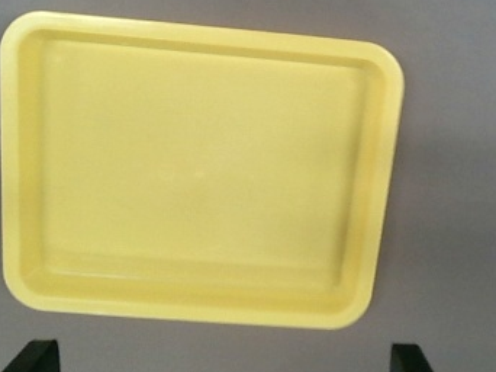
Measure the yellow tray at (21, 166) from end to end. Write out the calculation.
Actual size ≈ 33.8 cm
Opposite edges: (0, 157), (387, 191)
Size in pixels = √((387 - 0)² + (191 - 157)²) = 388 px
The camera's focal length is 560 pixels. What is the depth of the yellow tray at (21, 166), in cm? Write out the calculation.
Distance from the camera = focal length × actual size / size in pixels = 560 × 33.8 / 388 = 48.8 cm
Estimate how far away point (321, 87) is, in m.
0.498
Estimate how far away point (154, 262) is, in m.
0.530
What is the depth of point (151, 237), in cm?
52.4
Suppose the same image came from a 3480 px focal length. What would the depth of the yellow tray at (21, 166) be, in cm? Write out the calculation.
Distance from the camera = focal length × actual size / size in pixels = 3480 × 33.8 / 388 = 303.2 cm
